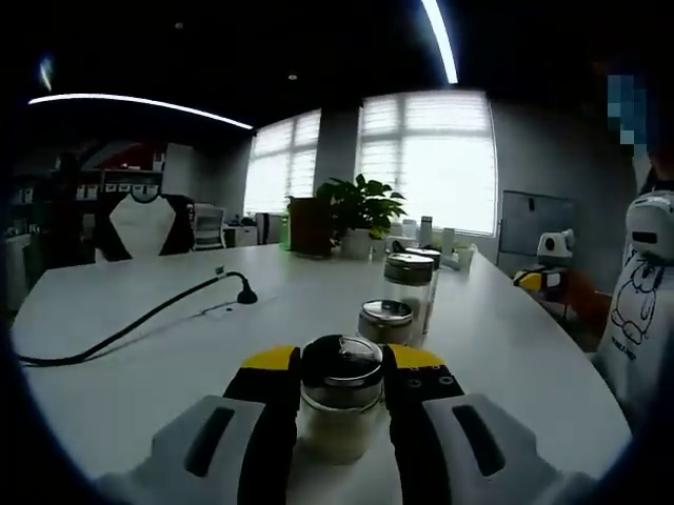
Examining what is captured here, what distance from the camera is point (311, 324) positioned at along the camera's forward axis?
319 millimetres

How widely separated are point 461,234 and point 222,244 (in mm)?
2900

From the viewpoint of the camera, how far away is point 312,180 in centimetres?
315.9

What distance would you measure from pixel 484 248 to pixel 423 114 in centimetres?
176.7

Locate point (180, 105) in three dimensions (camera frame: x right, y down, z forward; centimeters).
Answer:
(-247.6, -218.7, 211.9)

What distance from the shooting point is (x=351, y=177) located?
2782mm

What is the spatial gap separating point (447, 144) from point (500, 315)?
2.427 meters

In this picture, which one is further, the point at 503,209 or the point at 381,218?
the point at 503,209

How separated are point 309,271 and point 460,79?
3.014 metres

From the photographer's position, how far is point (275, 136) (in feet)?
11.574

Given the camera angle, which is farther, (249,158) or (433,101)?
(249,158)

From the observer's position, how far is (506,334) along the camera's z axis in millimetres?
280

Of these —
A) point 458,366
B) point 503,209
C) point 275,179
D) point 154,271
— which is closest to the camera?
point 458,366

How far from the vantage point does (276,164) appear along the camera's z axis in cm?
352.1

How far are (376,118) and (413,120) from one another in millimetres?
514

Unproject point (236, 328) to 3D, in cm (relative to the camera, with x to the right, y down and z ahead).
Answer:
(-15.1, 11.1, 27.2)

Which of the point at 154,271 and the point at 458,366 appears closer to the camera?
the point at 458,366

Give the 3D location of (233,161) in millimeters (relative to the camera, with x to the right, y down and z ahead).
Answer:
(-2378, -1901, 4077)

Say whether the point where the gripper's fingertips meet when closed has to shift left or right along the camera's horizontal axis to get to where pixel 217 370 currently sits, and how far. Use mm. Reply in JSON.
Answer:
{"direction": "left", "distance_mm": 129}

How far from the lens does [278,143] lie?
3.485 meters

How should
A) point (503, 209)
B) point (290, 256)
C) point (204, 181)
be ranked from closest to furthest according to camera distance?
point (290, 256), point (503, 209), point (204, 181)

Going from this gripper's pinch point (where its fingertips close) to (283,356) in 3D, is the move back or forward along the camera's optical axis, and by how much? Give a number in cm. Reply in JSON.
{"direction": "back", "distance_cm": 3.6}

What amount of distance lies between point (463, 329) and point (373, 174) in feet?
8.528

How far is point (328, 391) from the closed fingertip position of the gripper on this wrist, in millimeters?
38

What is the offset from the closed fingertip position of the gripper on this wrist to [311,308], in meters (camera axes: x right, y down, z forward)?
(-0.055, 0.054, 0.258)

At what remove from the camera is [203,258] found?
694 mm

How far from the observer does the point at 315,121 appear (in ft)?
10.080
